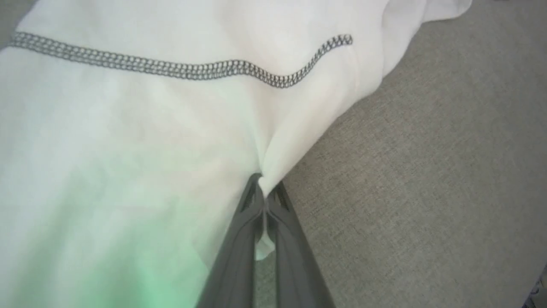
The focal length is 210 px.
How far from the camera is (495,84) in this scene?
15.1cm

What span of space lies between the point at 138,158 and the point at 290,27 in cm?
11.5

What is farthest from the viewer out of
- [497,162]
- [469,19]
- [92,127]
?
[469,19]

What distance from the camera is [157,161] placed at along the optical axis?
0.10m

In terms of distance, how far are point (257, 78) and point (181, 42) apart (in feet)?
0.15

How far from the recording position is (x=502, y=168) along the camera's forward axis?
137mm

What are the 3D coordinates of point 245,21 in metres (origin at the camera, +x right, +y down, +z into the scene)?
(-0.016, -0.077, 0.126)

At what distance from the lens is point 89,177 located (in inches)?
3.65

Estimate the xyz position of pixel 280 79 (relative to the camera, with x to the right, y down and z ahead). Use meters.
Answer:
(0.005, -0.040, 0.121)

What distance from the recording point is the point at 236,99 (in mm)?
115

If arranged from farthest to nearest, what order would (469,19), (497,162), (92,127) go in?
(469,19) → (497,162) → (92,127)

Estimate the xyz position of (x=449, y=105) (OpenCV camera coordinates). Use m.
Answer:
(0.125, -0.031, 0.143)

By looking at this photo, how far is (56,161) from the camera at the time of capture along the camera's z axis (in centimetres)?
9.1

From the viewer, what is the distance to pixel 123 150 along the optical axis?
0.330 ft

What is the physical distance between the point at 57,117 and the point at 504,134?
276mm

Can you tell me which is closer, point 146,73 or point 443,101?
point 146,73

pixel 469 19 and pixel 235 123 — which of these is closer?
pixel 235 123

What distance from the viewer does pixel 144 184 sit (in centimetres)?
9.7

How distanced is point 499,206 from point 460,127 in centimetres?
5.8

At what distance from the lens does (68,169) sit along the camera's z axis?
91 mm

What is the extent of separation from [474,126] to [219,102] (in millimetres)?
174

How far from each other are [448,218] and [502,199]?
4.7cm

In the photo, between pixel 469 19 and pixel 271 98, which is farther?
pixel 469 19
